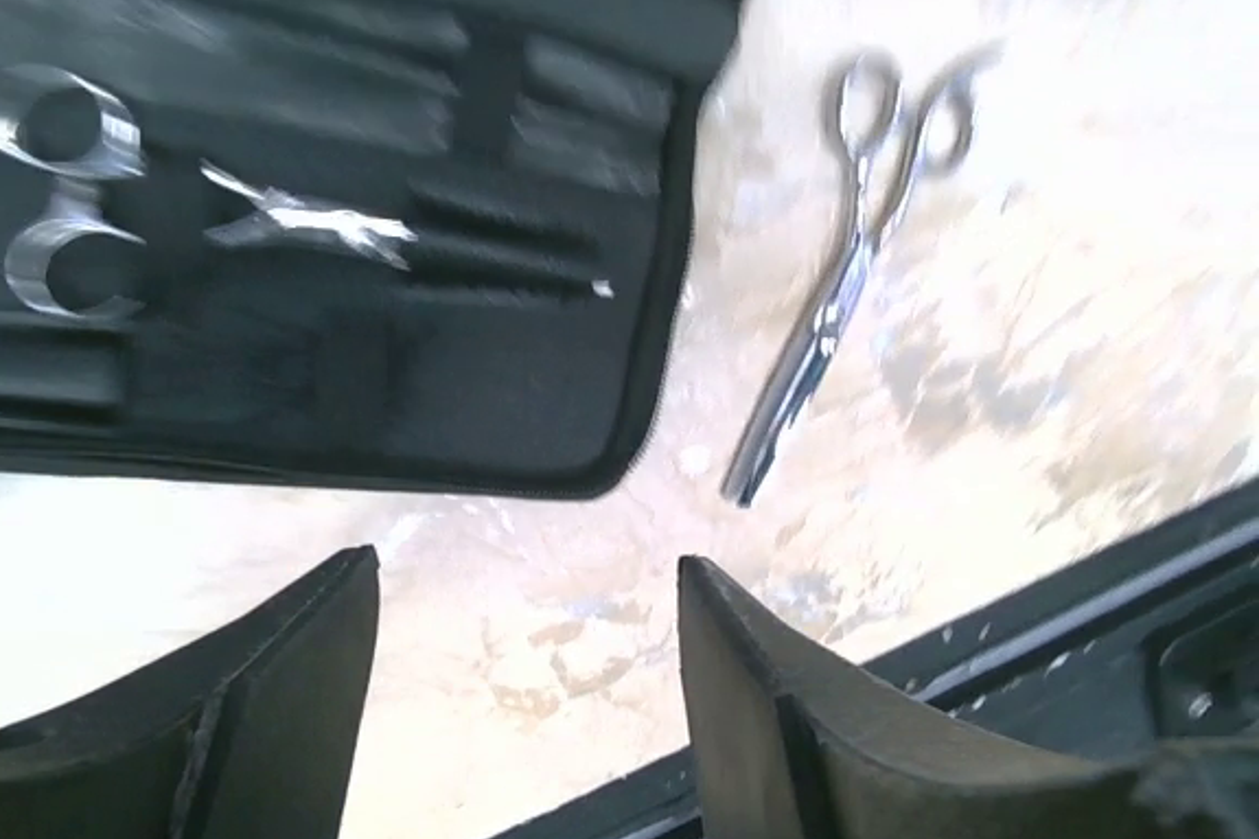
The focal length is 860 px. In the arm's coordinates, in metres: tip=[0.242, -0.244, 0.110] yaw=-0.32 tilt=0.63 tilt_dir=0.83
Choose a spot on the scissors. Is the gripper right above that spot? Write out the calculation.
Scissors: at (949, 101)
Spot straight below the gripper: (435, 420)
Gap right in the image ≈ 0.170 m
Gap up in the image ≈ 0.092 m
Image right, in the arm's axes = (cos(yaw), sin(yaw)) = (cos(-0.32), sin(-0.32)) = (0.949, -0.315)
Image up, in the arm's axes = (-sin(yaw), cos(yaw)) = (0.315, 0.949)
Move = gap right × image right + gap up × image up = 0.170 × (0.949, -0.315) + 0.092 × (0.315, 0.949) = (0.190, 0.034) m
Target = tip + move = (0.242, -0.244) + (0.190, 0.034) = (0.432, -0.210) m
Distance to move = √(0.190² + 0.034²) = 0.193 m
Lined up (within 0.02 m)? 0.193 ≥ 0.02, so no
